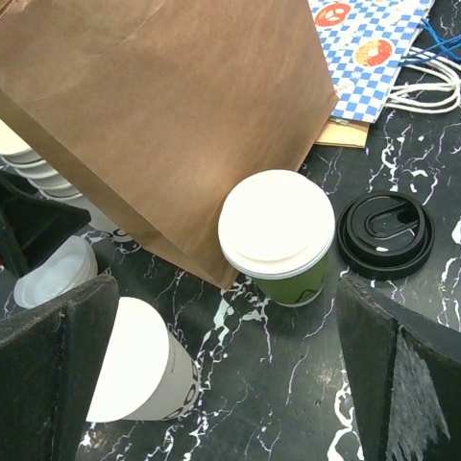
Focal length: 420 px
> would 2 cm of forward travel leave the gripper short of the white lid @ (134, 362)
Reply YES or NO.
YES
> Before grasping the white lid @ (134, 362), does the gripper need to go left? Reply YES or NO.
YES
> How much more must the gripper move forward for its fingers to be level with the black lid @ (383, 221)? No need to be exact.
18 cm
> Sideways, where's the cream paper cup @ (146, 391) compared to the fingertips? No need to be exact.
6 cm to the left
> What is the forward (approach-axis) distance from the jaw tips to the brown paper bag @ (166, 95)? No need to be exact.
15 cm
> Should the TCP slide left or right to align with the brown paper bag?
left
